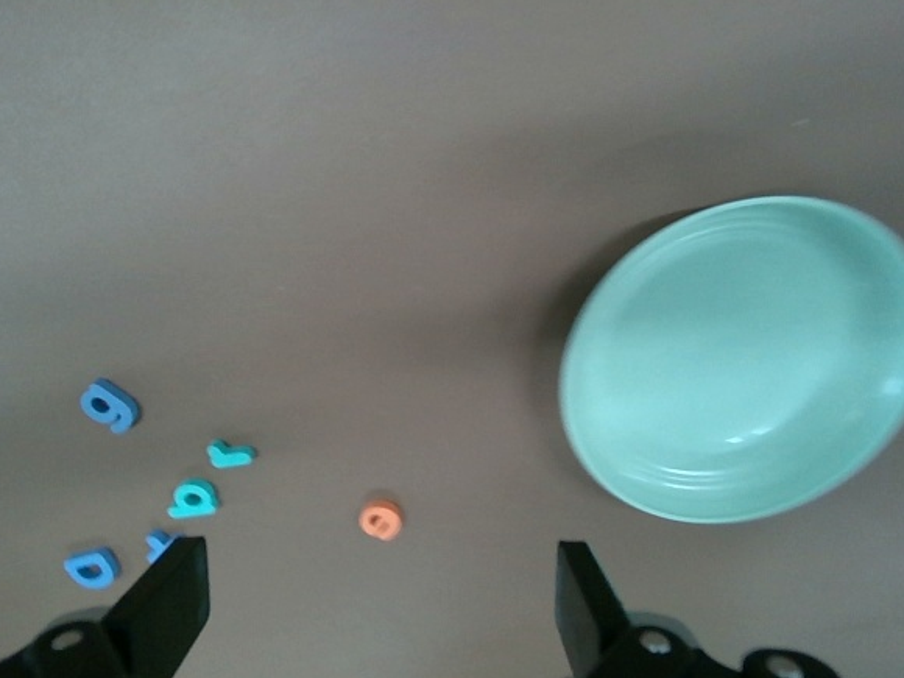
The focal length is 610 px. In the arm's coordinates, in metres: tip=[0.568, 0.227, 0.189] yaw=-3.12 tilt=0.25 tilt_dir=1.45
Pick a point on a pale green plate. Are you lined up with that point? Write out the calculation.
Pale green plate: at (744, 357)
Going straight down, the gripper lands at: (416, 317)
Error right in the image ~ 0.190 m
Error up in the image ~ -0.025 m
Image right, in the arm's axes = (cos(yaw), sin(yaw)) = (cos(-3.12), sin(-3.12)) = (-1.000, -0.022)
Image up, in the arm's axes = (-sin(yaw), cos(yaw)) = (0.022, -1.000)
Move = error right * image right + error up * image up = 0.190 * (-1.000, -0.022) + (-0.025) * (0.022, -1.000) = (-0.191, 0.021) m
Target = tip + move = (0.568, 0.227) + (-0.191, 0.021) = (0.377, 0.248) m
Distance to move = sqrt((-0.191)**2 + 0.021**2) = 0.192 m
Lined up (within 0.02 m)? 0.192 >= 0.02, so no
